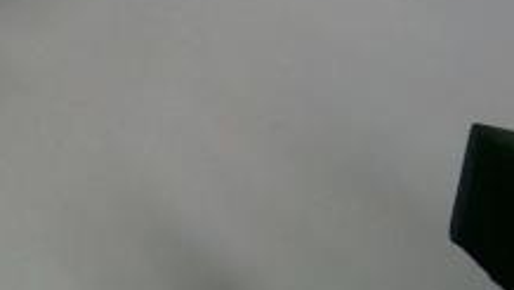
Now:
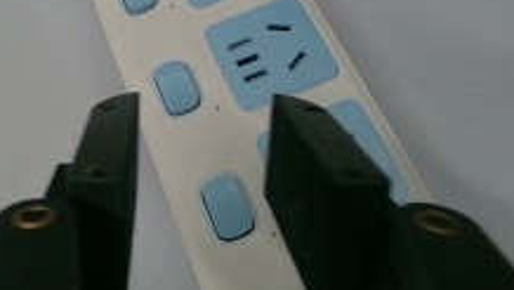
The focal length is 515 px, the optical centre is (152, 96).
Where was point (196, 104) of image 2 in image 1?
out of view
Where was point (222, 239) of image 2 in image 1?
out of view
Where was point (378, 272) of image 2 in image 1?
on the gripper
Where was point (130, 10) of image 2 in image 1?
out of view
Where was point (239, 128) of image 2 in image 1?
out of view
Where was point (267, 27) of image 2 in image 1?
out of view
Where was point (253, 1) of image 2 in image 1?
out of view
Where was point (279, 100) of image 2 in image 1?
on the gripper
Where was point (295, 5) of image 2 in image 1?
out of view
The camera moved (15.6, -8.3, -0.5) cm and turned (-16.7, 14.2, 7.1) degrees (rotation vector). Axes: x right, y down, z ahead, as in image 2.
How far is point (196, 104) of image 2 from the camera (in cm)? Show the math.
Match in image 1: out of view, so can't triangulate
Depth by eye ≈ 16.4 cm
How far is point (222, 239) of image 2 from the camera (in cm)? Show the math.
Match in image 1: out of view, so can't triangulate
Depth by eye ≈ 14.7 cm
